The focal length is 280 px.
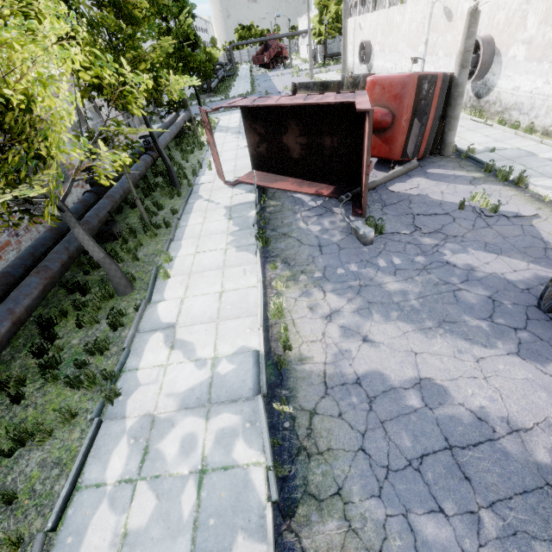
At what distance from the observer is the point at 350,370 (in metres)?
5.09

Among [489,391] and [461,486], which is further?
[489,391]

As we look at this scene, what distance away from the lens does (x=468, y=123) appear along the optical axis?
14547mm

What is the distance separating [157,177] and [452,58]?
18.8 metres

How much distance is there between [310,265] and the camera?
757 cm

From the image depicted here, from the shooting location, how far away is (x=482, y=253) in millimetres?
6957

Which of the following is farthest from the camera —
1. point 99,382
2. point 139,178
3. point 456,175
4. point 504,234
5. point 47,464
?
point 139,178

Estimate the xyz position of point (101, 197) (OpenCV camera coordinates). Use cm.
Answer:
(-704, -314, 1112)

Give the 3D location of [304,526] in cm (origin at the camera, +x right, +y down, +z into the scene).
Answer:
(37, 324, 357)

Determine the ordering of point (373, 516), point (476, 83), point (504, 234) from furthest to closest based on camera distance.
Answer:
1. point (476, 83)
2. point (504, 234)
3. point (373, 516)

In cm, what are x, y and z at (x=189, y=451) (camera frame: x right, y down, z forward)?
(-139, 282, 444)

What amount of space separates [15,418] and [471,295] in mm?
9579

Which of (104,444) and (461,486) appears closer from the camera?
(461,486)

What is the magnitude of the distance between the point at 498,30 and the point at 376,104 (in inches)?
362

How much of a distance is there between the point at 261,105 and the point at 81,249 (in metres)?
7.55

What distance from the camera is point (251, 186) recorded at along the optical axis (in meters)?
12.2

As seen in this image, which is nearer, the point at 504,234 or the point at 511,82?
the point at 504,234

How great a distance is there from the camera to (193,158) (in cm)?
1702

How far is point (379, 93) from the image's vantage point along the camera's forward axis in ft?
33.7

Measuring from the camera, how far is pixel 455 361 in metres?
4.93

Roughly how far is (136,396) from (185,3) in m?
25.4

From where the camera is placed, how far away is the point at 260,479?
4.02 metres

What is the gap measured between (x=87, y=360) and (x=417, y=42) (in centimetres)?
2720
